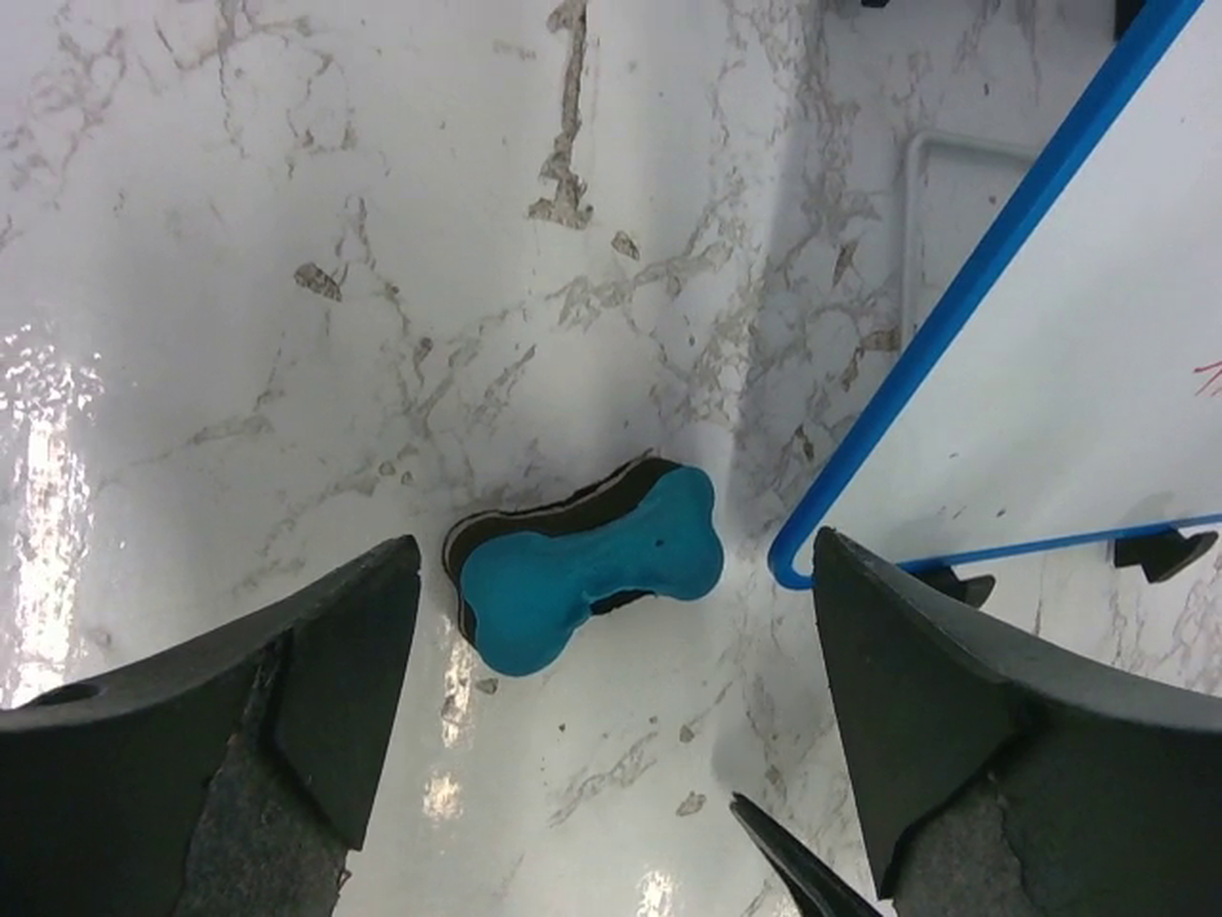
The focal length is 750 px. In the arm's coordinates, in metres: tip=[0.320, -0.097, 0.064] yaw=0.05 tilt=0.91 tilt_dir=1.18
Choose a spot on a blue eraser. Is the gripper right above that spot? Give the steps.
Blue eraser: at (634, 535)
Spot straight below the gripper: (538, 525)
Gap right in the image ≈ 0.025 m
Gap up in the image ≈ -0.004 m
Image right, in the arm's axes = (cos(yaw), sin(yaw)) = (cos(0.05), sin(0.05)) = (0.999, 0.050)
Image up, in the arm's axes = (-sin(yaw), cos(yaw)) = (-0.050, 0.999)
Move = gap right × image right + gap up × image up = 0.025 × (0.999, 0.050) + (-0.004) × (-0.050, 0.999) = (0.025, -0.003) m
Goal = tip + move = (0.320, -0.097) + (0.025, -0.003) = (0.345, -0.100) m
Distance to move = √(0.025² + (-0.003)²) = 0.025 m
Lined up (within 0.02 m)? 0.025 ≥ 0.02, so no
